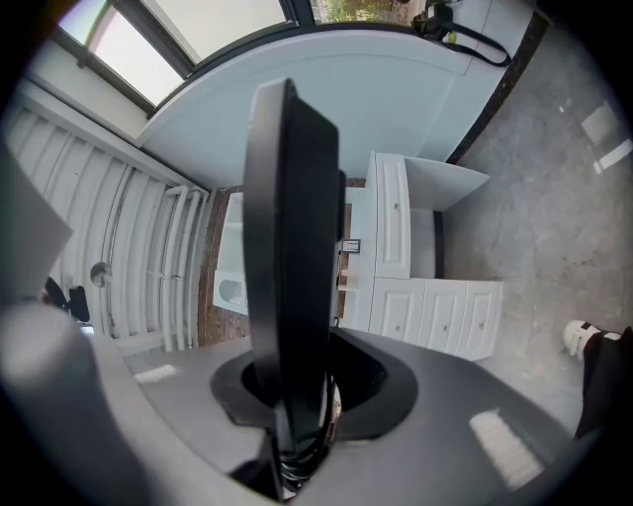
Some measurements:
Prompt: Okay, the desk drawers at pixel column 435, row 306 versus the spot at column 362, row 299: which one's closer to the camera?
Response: desk drawers at pixel column 435, row 306

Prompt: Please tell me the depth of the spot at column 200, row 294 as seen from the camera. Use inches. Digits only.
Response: 59

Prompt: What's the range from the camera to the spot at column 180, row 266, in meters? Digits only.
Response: 1.25

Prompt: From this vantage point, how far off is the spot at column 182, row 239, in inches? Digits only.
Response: 50

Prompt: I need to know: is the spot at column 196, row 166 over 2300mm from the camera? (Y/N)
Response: N

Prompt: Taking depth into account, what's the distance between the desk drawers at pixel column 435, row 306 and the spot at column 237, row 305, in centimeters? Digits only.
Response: 123

